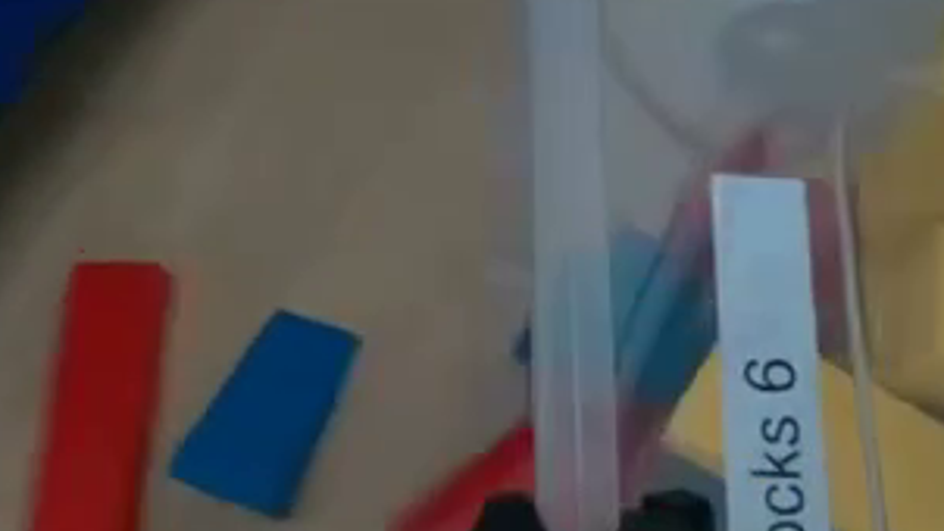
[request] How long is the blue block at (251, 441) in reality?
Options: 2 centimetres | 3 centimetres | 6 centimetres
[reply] 6 centimetres
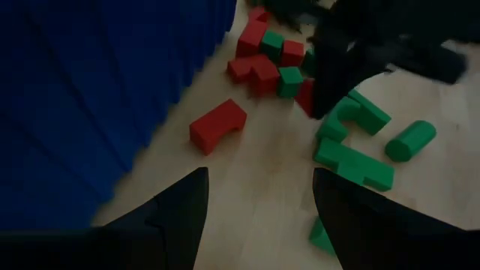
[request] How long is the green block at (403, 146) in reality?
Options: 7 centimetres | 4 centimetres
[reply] 7 centimetres
